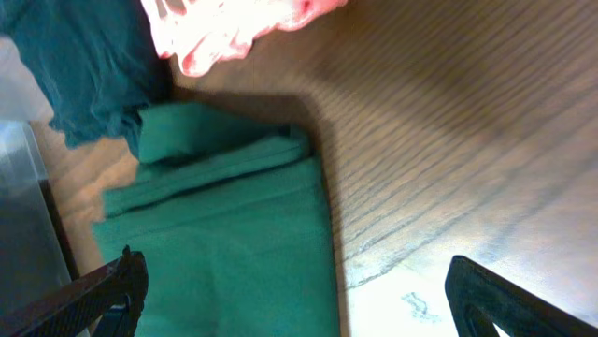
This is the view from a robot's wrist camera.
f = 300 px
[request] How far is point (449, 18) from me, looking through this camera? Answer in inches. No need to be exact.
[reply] 6 in
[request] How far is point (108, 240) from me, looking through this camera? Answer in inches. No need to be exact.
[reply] 6 in
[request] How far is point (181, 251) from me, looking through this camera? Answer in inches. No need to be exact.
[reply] 6 in
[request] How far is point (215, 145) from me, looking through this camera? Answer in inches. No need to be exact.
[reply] 8 in
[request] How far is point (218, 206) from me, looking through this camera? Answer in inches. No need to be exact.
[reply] 6 in
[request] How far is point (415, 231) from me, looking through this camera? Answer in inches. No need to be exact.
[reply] 7 in
